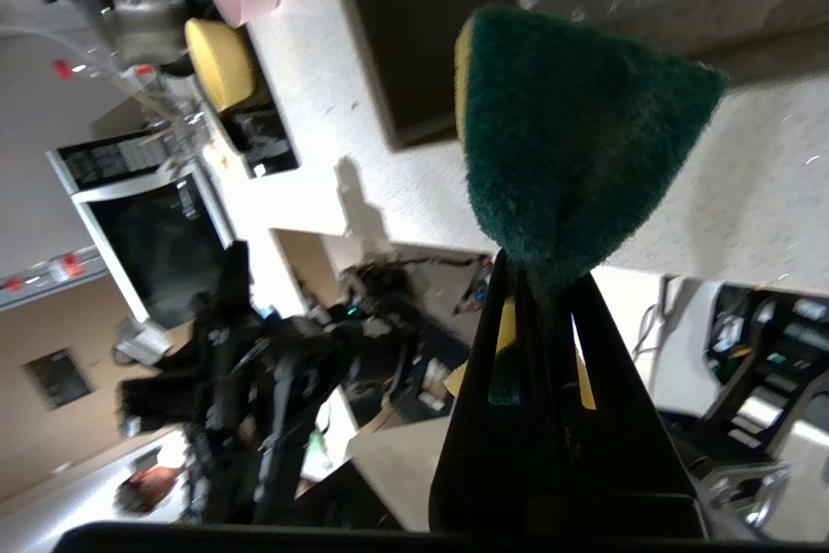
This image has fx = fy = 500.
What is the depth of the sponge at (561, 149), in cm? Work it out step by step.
Actual size ≈ 4.6 cm
Edge pixels: (522, 265), (601, 34)
Size in the image = √((601 - 522)² + (265 - 34)²) = 244 px
Depth = focal length × actual size / size in the image = 500 × 4.6 / 244 = 9.4 cm
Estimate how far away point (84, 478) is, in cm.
266.2
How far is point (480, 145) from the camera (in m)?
0.096
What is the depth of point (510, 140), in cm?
9.5
